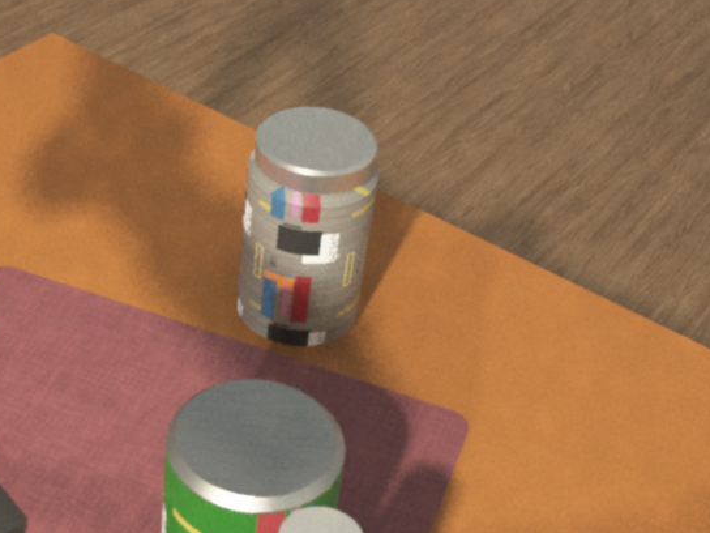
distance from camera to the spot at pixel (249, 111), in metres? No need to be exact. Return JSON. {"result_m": 2.3}
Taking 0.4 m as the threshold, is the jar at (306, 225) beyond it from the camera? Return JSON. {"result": true}
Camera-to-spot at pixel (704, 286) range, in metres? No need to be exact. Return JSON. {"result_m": 2.1}
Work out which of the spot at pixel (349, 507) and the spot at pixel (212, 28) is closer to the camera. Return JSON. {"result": "spot at pixel (349, 507)"}
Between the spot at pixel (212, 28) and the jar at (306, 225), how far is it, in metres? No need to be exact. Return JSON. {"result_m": 1.9}
